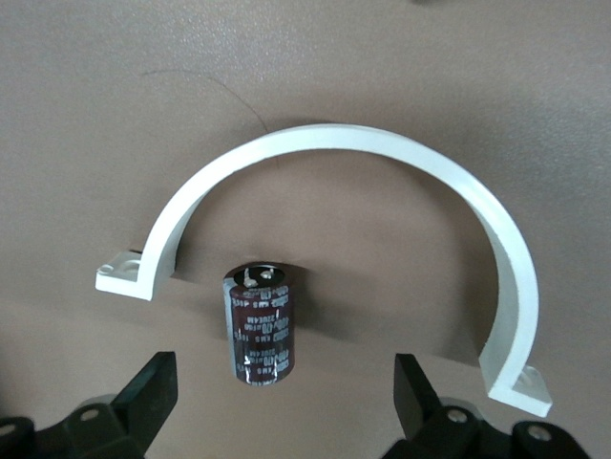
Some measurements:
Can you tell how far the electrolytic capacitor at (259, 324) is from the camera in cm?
About 15.0 cm.
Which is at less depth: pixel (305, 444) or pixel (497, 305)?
Pixel (497, 305).
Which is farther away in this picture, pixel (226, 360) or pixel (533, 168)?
Pixel (226, 360).
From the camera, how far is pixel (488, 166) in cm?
About 14.5 cm.
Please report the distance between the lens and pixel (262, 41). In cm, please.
About 13.8 cm.
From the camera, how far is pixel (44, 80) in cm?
About 15.1 cm.
